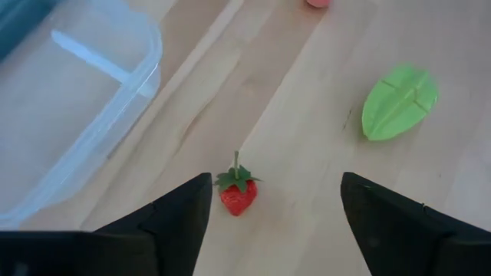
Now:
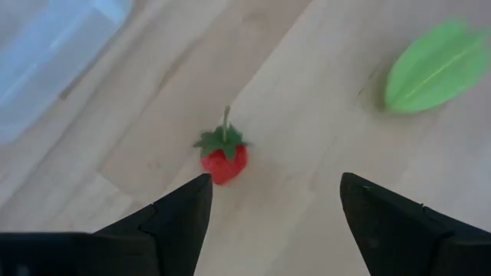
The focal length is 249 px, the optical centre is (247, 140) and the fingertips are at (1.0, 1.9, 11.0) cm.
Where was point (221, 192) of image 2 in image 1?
[236, 221]
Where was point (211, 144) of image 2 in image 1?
[226, 182]
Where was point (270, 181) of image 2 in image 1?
[278, 208]
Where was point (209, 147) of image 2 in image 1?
[225, 184]
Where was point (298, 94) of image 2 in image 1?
[293, 135]
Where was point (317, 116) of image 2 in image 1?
[310, 151]
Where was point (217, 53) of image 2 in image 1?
[226, 110]
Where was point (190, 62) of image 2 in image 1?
[205, 120]
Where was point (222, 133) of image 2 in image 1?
[234, 172]
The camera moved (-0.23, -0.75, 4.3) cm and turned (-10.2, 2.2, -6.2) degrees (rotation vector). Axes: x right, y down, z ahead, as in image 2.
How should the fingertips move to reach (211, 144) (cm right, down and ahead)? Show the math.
Match in image 1: (226, 182)
Lens distortion: small
With the camera's turn undone = (226, 182) rotated by (10.2, -2.2, 6.2) degrees = (215, 134)
Shift in y = 134 − 144 = -10 px
Pixels from centre = 134 − 140 = -6 px
Depth = (focal length × move down − pixels from centre × move ahead) ÷ shift = (249 × (-0.75) − (-6) × 4.3) ÷ (-10) = (-186.75 − (-25.8)) ÷ (-10) = -160.95 ÷ (-10) = 16.1 cm
Right of the camera = (x − centre x) × depth ÷ focal length = (211 − 247) × 16.1 ÷ 249 = -2.3 cm
Down from the camera = (y − centre y) × depth ÷ focal length = (144 − 140) × 16.1 ÷ 249 = 0.3 cm
From the fingertips = (right, down, depth) − fingertips = (-2.3, 0.3, 16.1) − (1.0, 1.9, 11.0) = (-3.3, -1.6, 5.1) cm
Is that point where the fingertips would close? no
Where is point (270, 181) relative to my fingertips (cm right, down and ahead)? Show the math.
Match in image 1: (278, 208)
Lens distortion: small
With the camera's turn undone = (278, 208) rotated by (10.2, -2.2, 6.2) degrees = (263, 164)
Shift in y = 164 − 181 = -17 px
Pixels from centre = 164 − 140 = 24 px
Depth = (focal length × move down − pixels from centre × move ahead) ÷ shift = (249 × (-0.75) − 24 × 4.3) ÷ (-17) = (-186.75 − 103.2) ÷ (-17) = -289.95 ÷ (-17) = 17.1 cm
Right of the camera = (x − centre x) × depth ÷ focal length = (270 − 247) × 17.1 ÷ 249 = 1.6 cm
Down from the camera = (y − centre y) × depth ÷ focal length = (181 − 140) × 17.1 ÷ 249 = 2.8 cm
From the fingertips = (right, down, depth) − fingertips = (1.6, 2.8, 17.1) − (1.0, 1.9, 11.0) = (0.6, 0.9, 6.1) cm
Is that point where the fingertips would close? no
